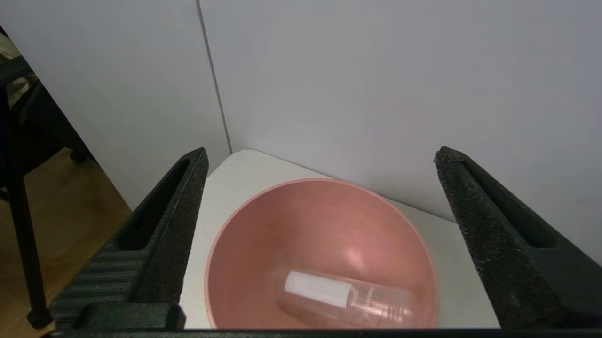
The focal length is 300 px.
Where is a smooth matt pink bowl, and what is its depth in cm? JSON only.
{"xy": [318, 226], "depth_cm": 27.1}
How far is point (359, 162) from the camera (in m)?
0.32
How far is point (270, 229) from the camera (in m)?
0.26
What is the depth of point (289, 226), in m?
0.27
